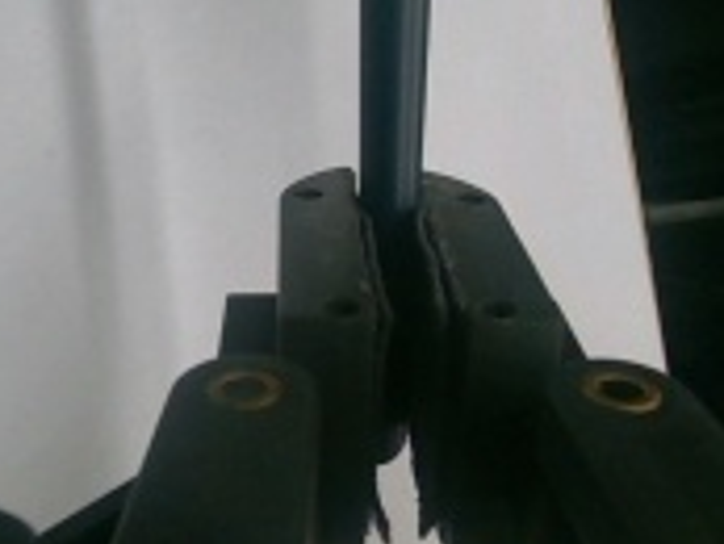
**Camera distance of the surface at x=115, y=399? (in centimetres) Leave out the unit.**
13.9

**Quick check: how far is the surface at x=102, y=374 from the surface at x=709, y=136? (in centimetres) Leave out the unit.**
176.6

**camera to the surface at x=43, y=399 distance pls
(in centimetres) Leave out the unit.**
12.7

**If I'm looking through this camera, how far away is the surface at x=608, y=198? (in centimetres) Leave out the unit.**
39.3

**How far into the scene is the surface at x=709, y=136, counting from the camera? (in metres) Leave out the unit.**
1.739

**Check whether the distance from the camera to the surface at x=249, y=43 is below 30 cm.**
Yes.

